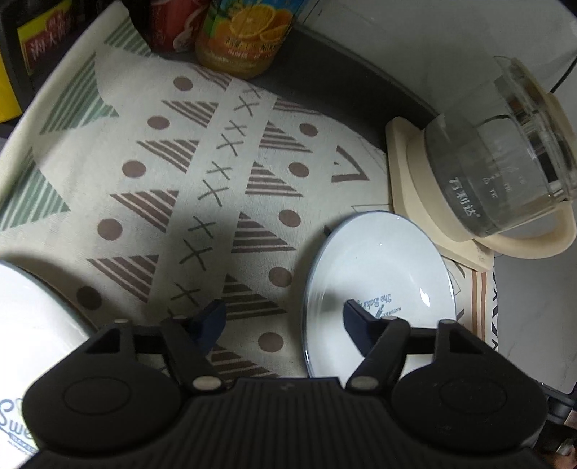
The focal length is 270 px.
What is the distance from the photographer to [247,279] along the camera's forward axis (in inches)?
6.90

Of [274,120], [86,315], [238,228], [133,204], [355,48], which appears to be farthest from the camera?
[355,48]

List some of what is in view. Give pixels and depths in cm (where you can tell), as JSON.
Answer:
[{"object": "patterned cloth", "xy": [162, 188], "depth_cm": 16.5}, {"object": "larger white plate", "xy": [31, 324]}, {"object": "orange juice bottle", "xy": [245, 35], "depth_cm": 17.0}, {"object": "small white plate", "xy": [378, 274], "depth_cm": 21.6}]

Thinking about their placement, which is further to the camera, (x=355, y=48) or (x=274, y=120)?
(x=355, y=48)

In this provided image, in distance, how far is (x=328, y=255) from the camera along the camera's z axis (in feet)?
0.57

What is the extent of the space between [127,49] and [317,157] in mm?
197

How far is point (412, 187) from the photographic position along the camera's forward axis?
0.25 meters

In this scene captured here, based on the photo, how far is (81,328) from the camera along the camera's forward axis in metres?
0.09

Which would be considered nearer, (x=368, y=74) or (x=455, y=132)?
(x=455, y=132)

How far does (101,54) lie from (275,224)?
196 mm

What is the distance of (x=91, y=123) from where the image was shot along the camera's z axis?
0.15 m

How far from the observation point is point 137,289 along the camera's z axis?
142mm

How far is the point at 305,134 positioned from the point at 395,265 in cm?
14.1

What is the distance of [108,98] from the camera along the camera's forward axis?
0.517ft

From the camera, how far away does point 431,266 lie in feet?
0.74

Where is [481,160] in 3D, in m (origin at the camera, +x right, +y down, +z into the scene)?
(0.167, -0.069, 0.177)

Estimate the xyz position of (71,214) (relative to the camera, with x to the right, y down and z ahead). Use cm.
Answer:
(-14.0, -1.7, 13.3)

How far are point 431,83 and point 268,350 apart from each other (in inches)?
14.00
